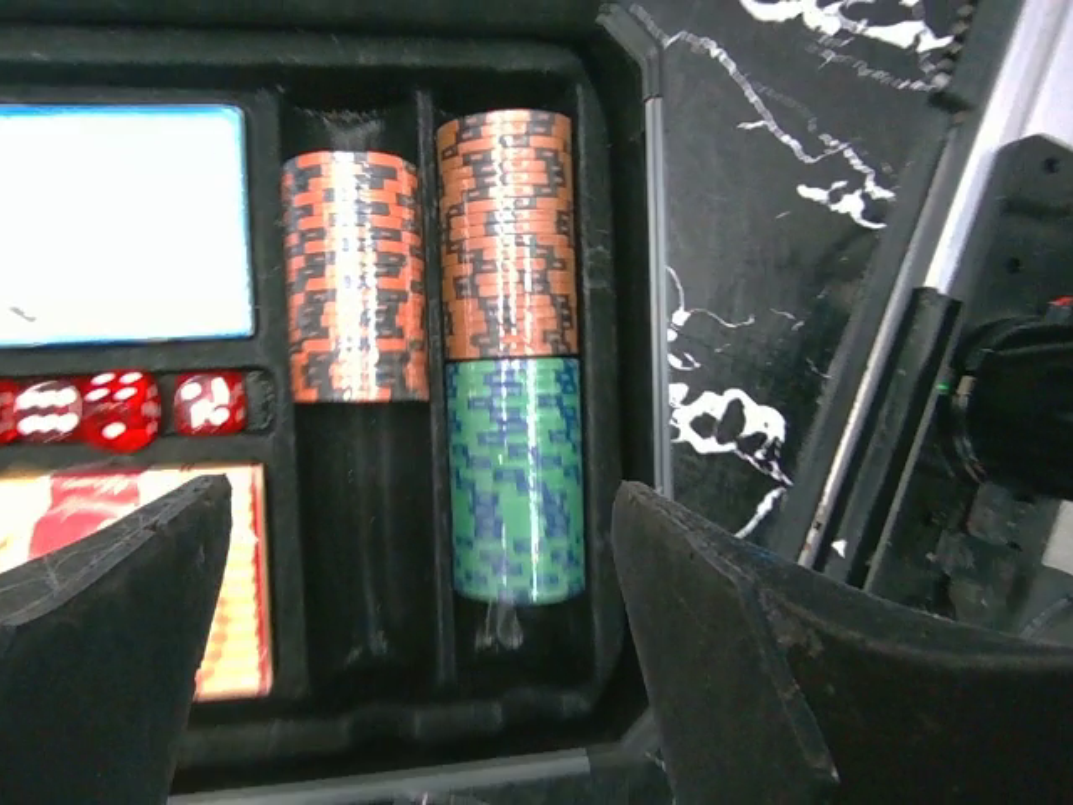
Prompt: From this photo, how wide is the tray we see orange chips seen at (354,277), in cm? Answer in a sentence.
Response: The real-world width of the tray we see orange chips seen at (354,277) is close to 3.8 centimeters.

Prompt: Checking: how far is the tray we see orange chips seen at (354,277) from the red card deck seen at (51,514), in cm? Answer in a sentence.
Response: The tray we see orange chips seen at (354,277) and the red card deck seen at (51,514) sit about 10.4 centimeters from each other.

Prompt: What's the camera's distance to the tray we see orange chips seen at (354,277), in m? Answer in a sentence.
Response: Relative to the camera, the tray we see orange chips seen at (354,277) sits at a depth of 0.195 meters.

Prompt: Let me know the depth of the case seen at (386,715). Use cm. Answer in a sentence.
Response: The case seen at (386,715) lies at roughly 20.7 centimeters from the camera.

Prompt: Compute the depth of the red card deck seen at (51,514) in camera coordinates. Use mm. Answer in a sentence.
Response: In this image, the depth of the red card deck seen at (51,514) is roughly 195 millimeters.

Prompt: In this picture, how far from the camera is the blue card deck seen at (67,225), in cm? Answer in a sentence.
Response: The blue card deck seen at (67,225) appears at a camera distance of 19.8 centimeters.

